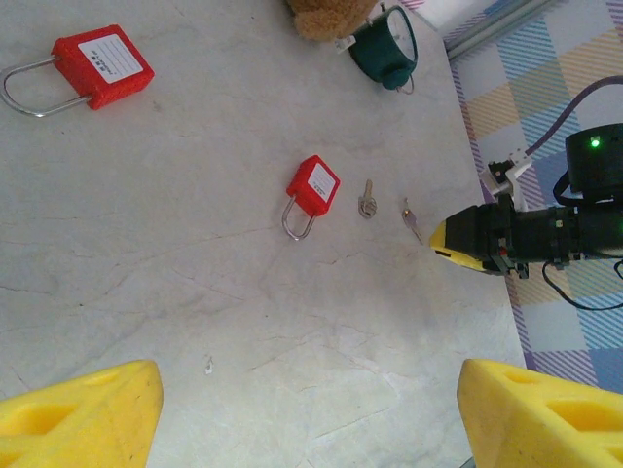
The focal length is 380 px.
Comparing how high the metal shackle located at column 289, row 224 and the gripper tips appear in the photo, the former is higher.
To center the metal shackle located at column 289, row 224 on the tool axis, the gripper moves 1.5 centimetres left and 6.8 centimetres down.
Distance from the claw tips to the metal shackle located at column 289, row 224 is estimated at 25.1 centimetres.
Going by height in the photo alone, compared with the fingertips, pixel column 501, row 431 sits lower.
